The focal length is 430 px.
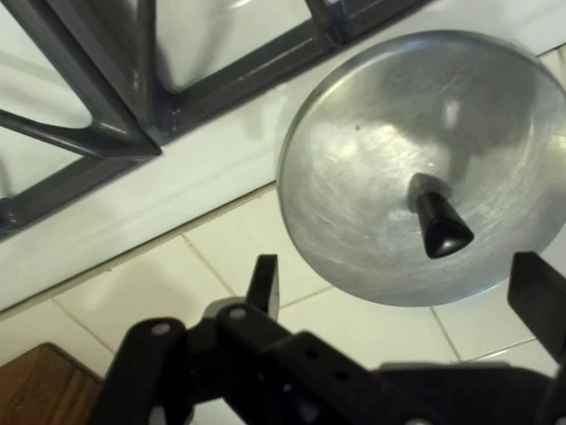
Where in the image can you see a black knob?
[444,233]

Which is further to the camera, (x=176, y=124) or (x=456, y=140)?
(x=176, y=124)

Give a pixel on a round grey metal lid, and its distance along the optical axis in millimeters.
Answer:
(348,236), 232 millimeters

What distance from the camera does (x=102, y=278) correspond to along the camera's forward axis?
298mm

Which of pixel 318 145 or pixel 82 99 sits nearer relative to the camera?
pixel 318 145

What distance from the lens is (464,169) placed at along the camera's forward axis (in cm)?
20.7

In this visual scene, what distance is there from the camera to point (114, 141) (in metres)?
0.240

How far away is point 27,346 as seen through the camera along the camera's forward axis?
0.337 metres

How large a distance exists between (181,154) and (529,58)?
182 millimetres

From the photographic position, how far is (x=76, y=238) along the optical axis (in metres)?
0.289

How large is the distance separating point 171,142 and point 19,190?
0.119 meters

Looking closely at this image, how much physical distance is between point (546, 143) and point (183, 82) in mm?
191

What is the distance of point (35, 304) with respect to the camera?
31.6 cm

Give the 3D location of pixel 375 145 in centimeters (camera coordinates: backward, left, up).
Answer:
(-20.7, -4.5, 3.2)

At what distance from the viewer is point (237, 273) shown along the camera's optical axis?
0.935 feet

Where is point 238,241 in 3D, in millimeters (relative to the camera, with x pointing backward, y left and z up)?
(-273, 27, -18)

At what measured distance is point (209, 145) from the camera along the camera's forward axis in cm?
24.8

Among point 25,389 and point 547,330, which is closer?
point 547,330

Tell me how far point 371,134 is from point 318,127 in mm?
26
